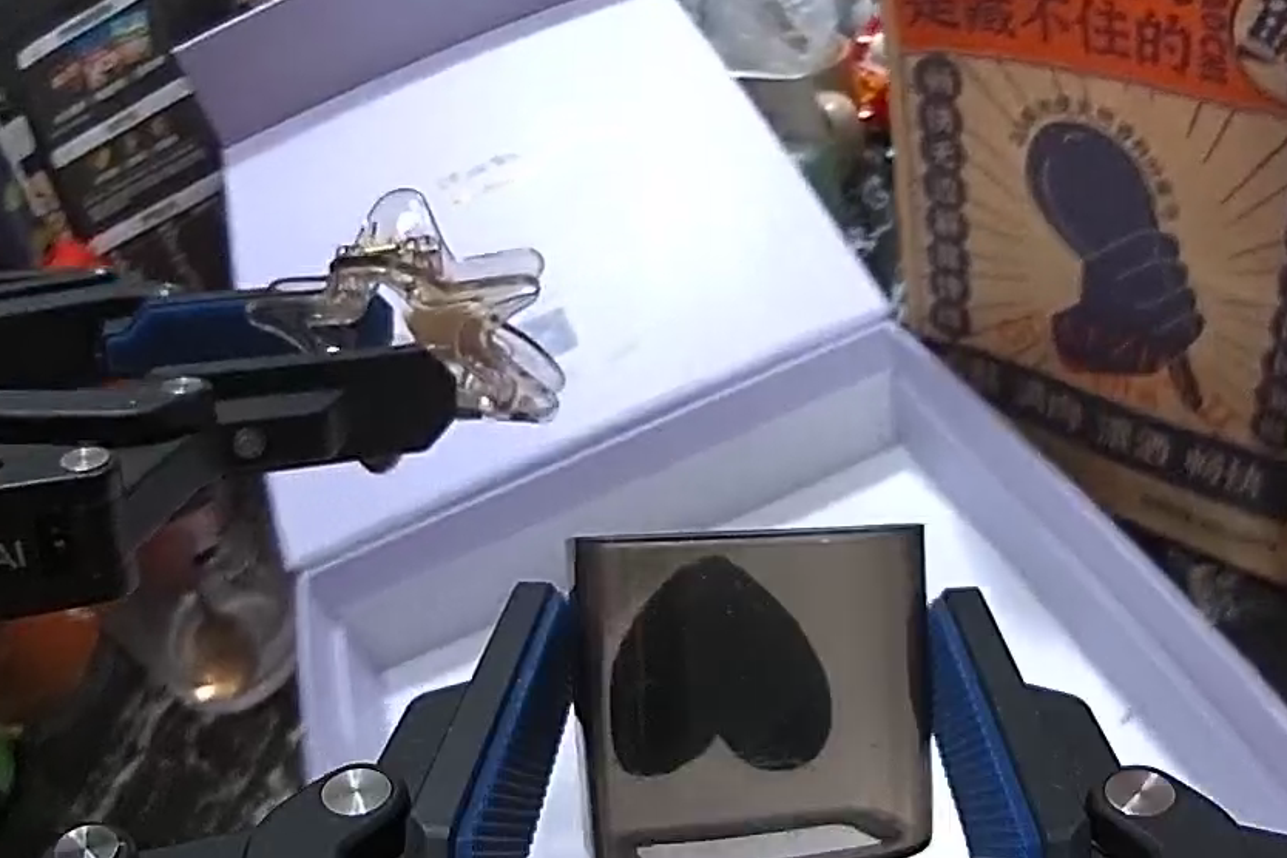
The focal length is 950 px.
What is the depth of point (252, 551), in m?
0.304
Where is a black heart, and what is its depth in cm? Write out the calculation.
Position in the image: (712, 656)
Opposite edges: (611, 667), (818, 660)
Span in the image = sqrt((818 - 611)^2 + (667 - 660)^2) = 207 px
Real span: about 2.3 cm
Depth = focal length * real span / span in the image = 950 * 2.3 / 207 = 10.6 cm
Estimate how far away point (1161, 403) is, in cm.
26.4
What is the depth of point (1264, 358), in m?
0.229
